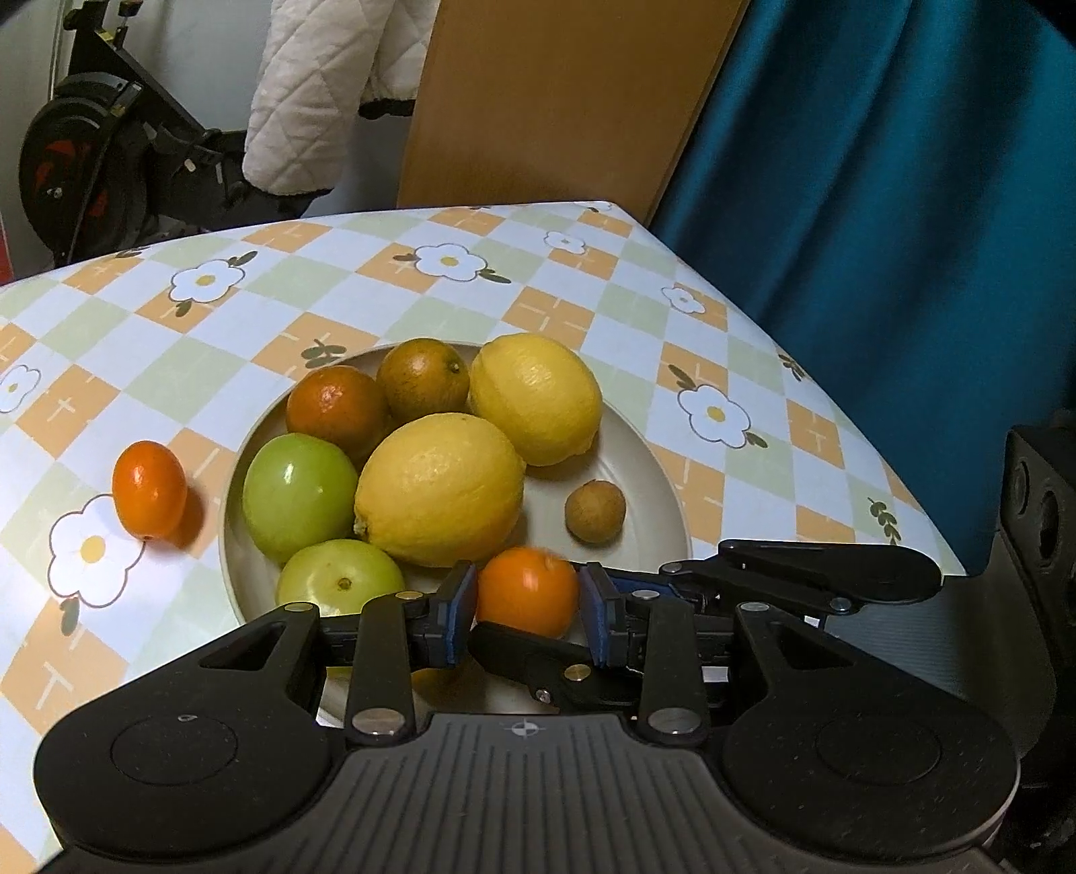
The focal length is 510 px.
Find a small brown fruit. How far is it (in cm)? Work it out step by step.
Location: (596, 511)
Edge pixels: (595, 479), (595, 546)
Size in pixels = 546 - 479 = 67 px
True size ~ 2.9 cm
Depth = focal length * true size / size in pixels = 510 * 2.9 / 67 = 22.1 cm
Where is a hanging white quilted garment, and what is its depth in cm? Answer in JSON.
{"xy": [317, 88], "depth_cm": 49.4}
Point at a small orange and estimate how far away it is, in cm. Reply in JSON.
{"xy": [528, 592], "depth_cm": 15.5}
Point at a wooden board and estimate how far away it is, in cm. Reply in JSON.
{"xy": [552, 101], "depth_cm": 45.7}
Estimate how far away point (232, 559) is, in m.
0.158
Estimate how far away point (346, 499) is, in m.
0.172
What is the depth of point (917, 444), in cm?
38.9
